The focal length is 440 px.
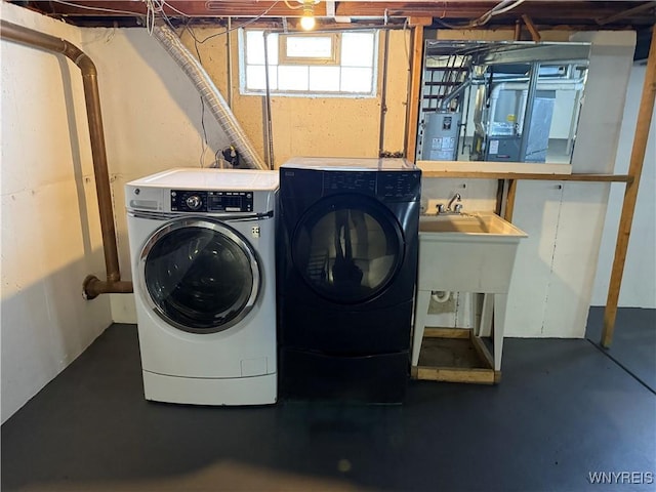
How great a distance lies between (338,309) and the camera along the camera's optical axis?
80.5 inches

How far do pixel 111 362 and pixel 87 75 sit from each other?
160 cm

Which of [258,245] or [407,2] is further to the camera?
[407,2]

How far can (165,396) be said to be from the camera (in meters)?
2.14

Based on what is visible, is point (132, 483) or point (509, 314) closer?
point (132, 483)

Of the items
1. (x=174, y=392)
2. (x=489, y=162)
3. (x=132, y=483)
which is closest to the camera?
(x=132, y=483)

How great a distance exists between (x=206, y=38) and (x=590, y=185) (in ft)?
8.12

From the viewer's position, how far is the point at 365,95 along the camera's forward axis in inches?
103

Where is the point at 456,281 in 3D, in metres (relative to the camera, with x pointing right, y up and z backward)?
(0.67, -0.18, -2.28)

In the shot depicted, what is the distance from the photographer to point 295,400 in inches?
86.0

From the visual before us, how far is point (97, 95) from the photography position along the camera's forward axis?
95.0 inches

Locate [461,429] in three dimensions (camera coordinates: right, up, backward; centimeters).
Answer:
(63, -86, -204)

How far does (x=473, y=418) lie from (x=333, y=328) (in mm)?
815

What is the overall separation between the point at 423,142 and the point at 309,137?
693 millimetres

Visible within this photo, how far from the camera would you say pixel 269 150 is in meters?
2.69

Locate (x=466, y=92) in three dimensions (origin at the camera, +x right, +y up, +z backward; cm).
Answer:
(79, 87, -247)

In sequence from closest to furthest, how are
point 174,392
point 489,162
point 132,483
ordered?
1. point 132,483
2. point 174,392
3. point 489,162

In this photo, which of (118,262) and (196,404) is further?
(118,262)

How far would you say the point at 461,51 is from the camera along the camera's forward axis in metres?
2.43

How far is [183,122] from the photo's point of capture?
2.66 meters

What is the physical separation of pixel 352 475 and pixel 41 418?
1.46 m

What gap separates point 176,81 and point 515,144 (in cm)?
203

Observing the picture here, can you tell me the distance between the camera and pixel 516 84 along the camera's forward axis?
2449 millimetres
